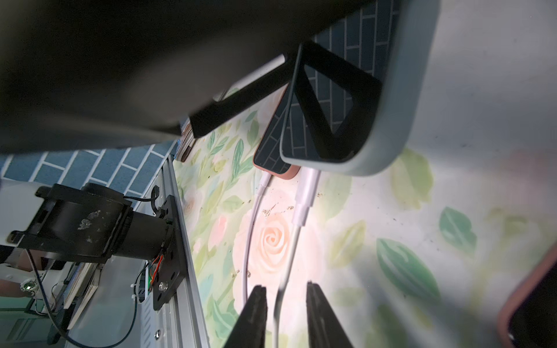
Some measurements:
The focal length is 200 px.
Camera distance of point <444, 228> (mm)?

104 mm

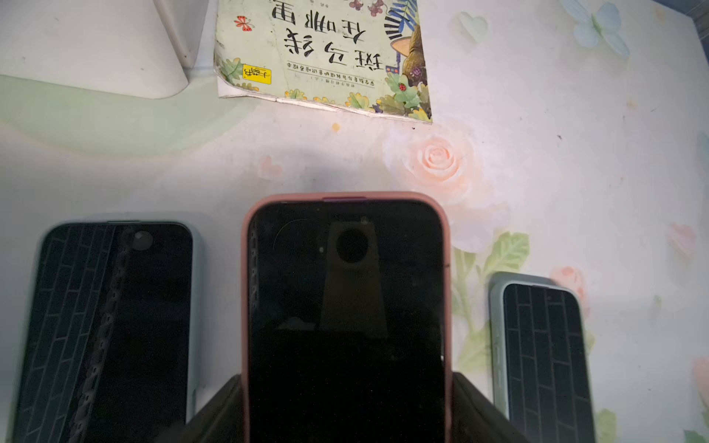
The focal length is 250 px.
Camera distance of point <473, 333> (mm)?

179 mm

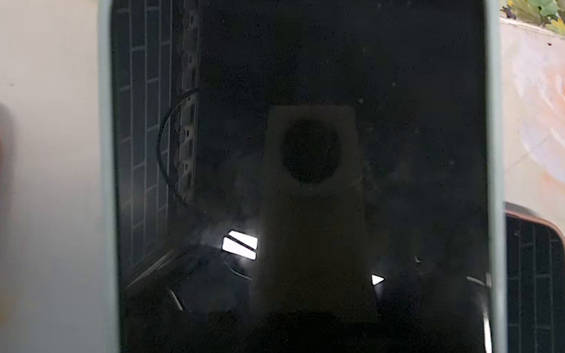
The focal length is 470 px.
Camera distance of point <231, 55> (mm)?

79 mm

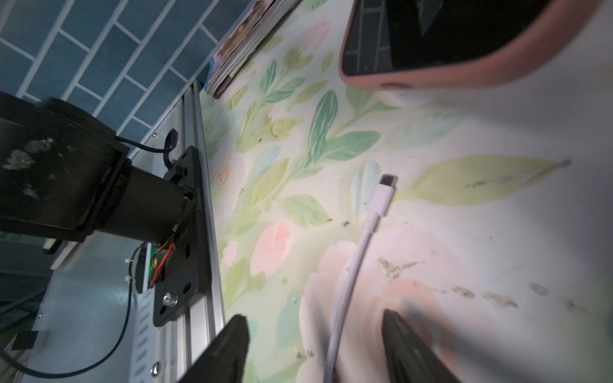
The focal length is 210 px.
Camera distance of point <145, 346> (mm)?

201 mm

